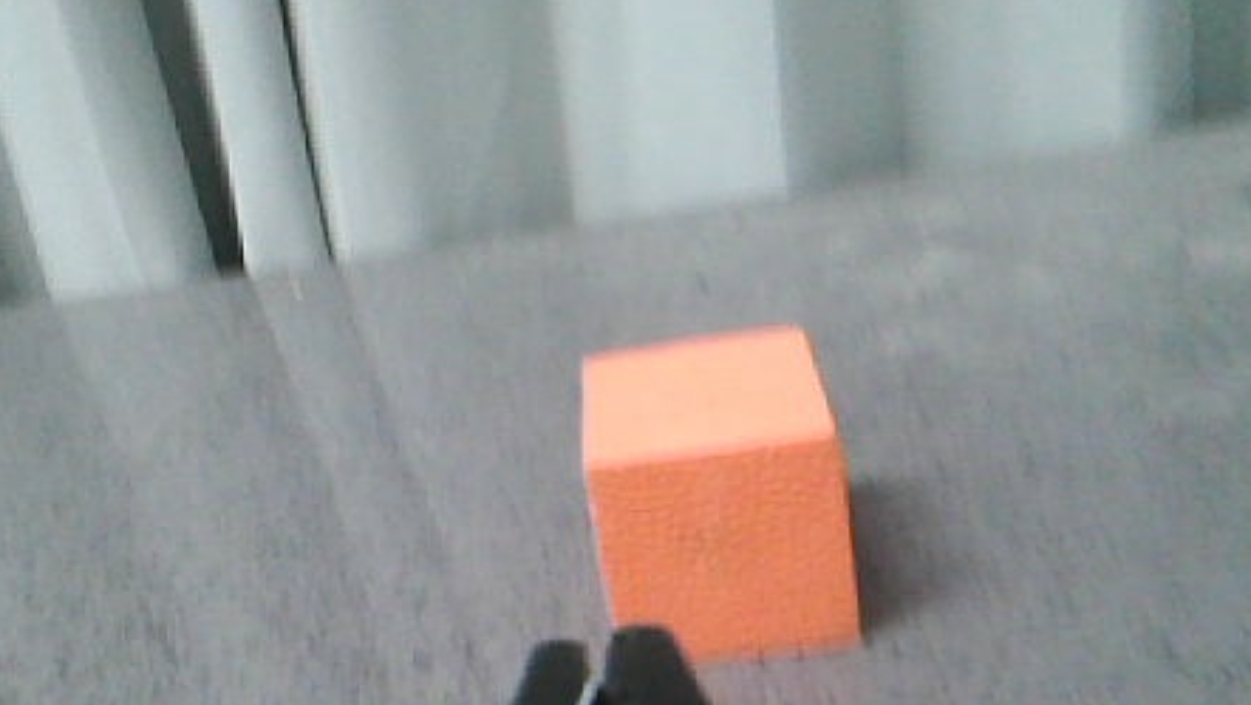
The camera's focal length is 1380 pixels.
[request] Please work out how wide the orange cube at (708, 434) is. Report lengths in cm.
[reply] 6.0 cm.
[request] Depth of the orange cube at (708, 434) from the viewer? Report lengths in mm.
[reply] 327 mm.
